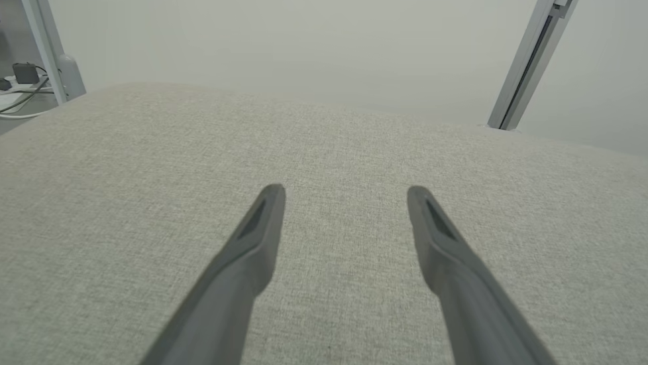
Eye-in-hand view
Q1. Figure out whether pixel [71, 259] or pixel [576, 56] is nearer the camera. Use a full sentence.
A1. In the comparison between pixel [576, 56] and pixel [71, 259], the closer to the camera is pixel [71, 259].

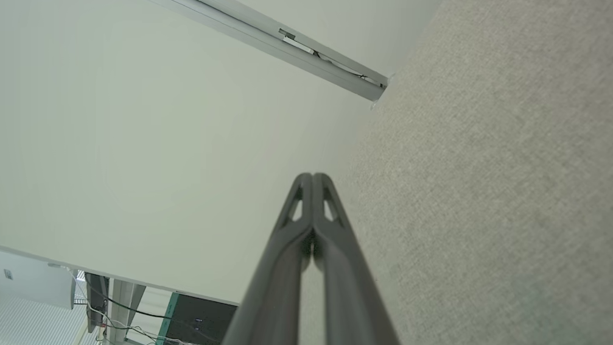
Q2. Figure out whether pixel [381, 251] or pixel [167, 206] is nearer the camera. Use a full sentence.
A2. In the comparison between pixel [167, 206] and pixel [381, 251], the closer to the camera is pixel [381, 251].

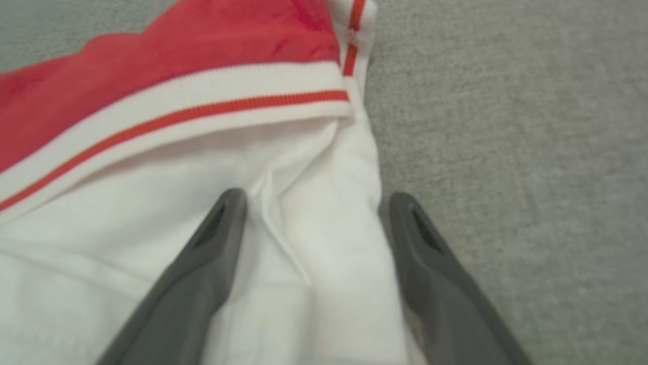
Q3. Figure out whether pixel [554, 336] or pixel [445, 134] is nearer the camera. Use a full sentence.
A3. In the comparison between pixel [445, 134] and pixel [554, 336], the closer to the camera is pixel [554, 336].

